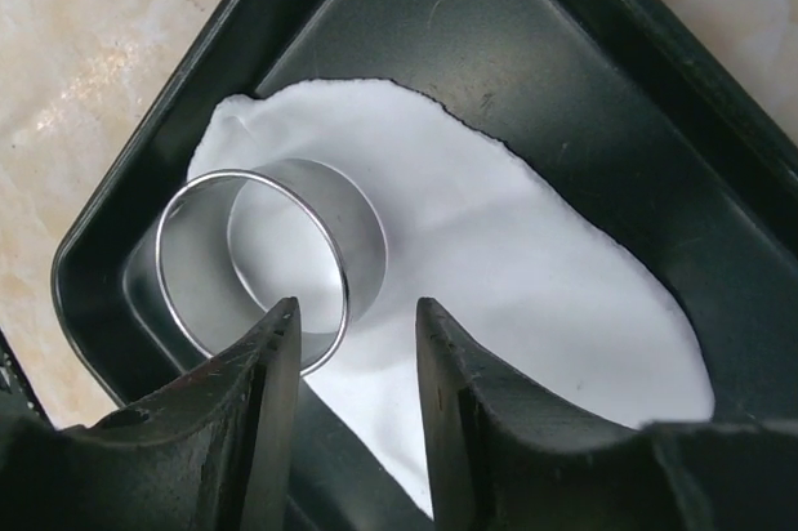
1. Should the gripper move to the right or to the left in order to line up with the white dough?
Right
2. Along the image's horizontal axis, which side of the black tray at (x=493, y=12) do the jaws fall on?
Left
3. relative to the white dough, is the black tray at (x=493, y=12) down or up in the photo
Up
